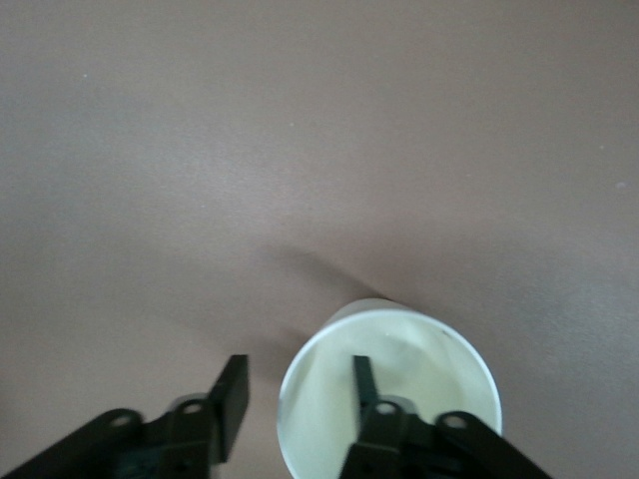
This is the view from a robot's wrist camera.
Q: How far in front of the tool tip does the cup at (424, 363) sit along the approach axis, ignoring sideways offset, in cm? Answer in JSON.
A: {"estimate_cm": 2.7}
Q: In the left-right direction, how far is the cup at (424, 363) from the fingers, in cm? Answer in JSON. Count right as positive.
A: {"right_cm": 6.1}
